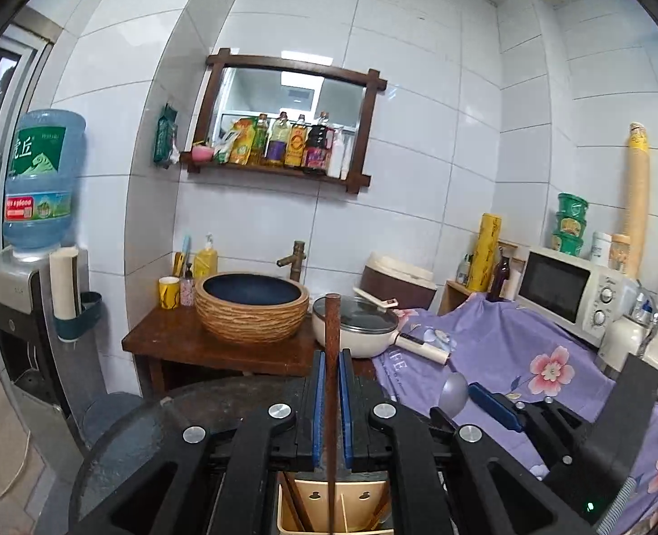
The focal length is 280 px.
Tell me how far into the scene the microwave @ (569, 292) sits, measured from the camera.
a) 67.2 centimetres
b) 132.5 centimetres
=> a
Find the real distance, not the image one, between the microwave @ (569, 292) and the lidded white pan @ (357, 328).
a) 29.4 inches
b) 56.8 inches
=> a
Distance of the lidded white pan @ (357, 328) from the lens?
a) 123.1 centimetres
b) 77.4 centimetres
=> b
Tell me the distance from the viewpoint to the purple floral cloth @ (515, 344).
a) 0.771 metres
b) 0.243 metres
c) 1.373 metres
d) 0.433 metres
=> a
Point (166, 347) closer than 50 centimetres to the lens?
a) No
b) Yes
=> a
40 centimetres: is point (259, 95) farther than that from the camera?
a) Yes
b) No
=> a
